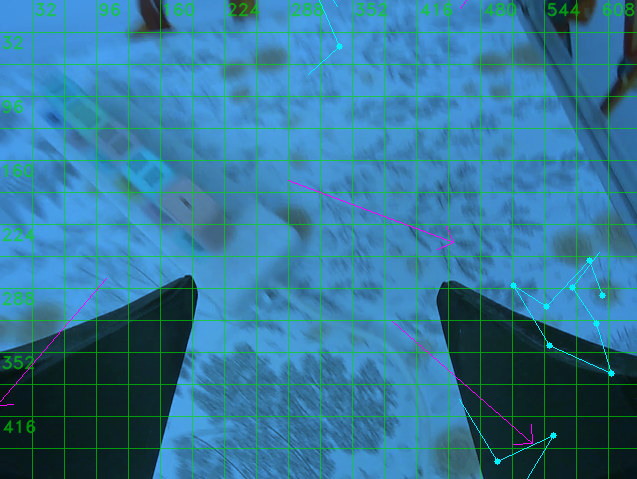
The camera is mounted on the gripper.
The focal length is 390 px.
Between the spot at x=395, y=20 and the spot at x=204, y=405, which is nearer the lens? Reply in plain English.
The spot at x=204, y=405 is closer to the camera.
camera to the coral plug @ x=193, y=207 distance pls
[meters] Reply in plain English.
I'd estimate 0.260m.
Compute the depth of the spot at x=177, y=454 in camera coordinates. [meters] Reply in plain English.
Depth: 0.264m.
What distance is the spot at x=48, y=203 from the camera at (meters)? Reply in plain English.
Roughly 0.367m from the viewpoint.
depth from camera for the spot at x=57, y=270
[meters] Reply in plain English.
I'd estimate 0.336m.
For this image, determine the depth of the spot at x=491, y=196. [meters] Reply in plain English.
About 0.322m from the camera.
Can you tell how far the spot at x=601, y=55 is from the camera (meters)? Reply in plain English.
0.371m, roughly.
